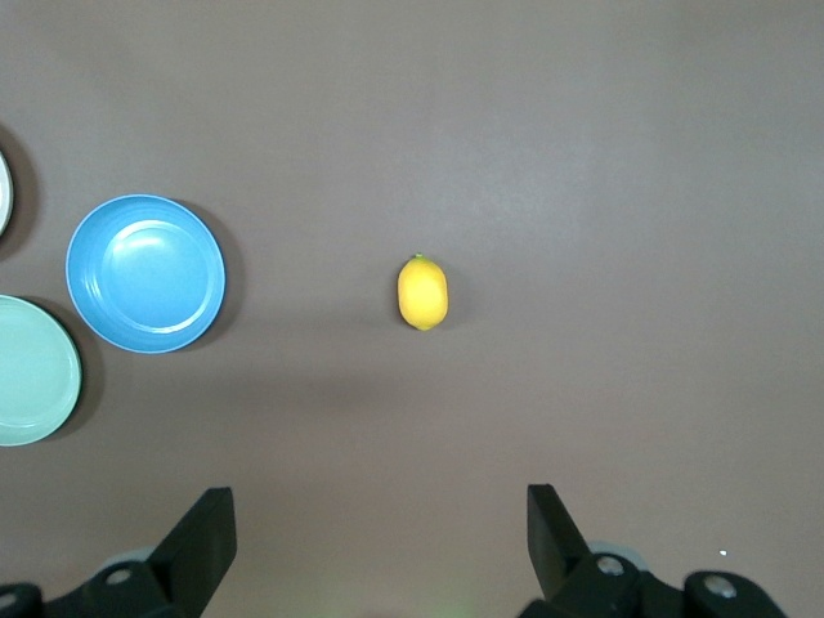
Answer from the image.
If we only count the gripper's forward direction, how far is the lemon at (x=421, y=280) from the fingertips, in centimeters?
Close to 42.3 centimeters.
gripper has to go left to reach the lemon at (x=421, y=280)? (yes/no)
no
